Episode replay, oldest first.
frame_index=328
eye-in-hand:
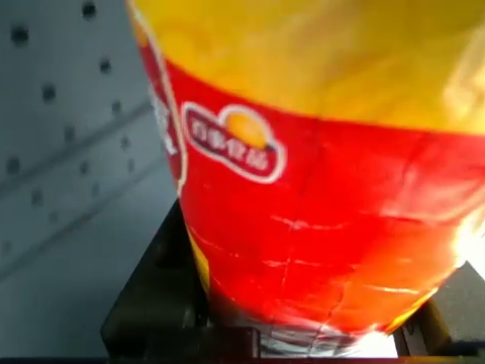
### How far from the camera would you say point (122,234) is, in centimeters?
Somewhere near 17.7 cm.

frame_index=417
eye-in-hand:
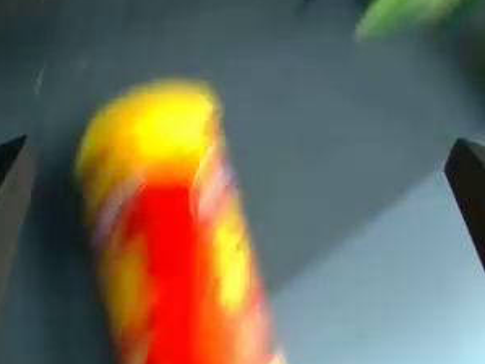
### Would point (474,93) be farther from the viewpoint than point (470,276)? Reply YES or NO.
YES

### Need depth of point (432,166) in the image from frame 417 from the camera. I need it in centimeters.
36.7 cm from the camera.

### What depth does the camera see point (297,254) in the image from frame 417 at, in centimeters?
Looks like 29.8 cm.

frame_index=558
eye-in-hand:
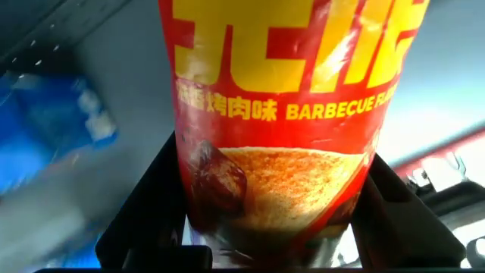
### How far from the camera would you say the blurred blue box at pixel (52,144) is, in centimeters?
The depth is 22.2 cm.

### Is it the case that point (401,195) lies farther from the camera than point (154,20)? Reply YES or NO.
NO

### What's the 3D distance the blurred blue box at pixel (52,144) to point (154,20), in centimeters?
Approximately 15.0 cm.

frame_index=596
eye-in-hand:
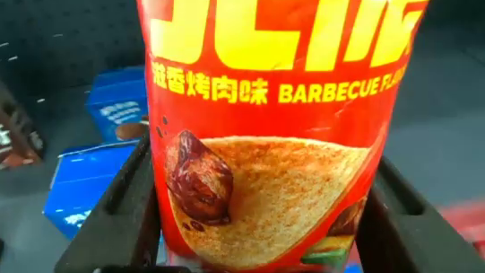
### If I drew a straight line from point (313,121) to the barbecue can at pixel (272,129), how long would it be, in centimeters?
Just about 0.9 cm.

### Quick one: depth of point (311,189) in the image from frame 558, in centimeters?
Estimated at 7.2 cm.

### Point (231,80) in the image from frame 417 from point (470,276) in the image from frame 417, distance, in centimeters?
approx 18.7 cm

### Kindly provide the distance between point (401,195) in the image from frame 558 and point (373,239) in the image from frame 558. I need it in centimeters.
approx 1.8 cm

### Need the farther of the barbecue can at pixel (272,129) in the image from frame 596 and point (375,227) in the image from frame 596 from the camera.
Looks like point (375,227) in the image from frame 596.

